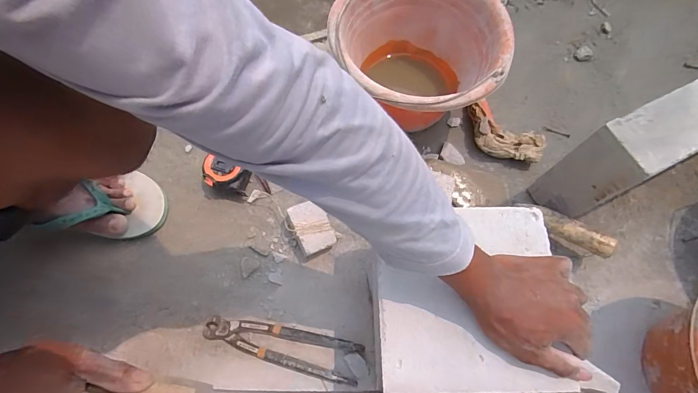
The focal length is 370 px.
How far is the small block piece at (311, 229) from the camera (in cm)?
56.0
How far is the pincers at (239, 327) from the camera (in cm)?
51.3
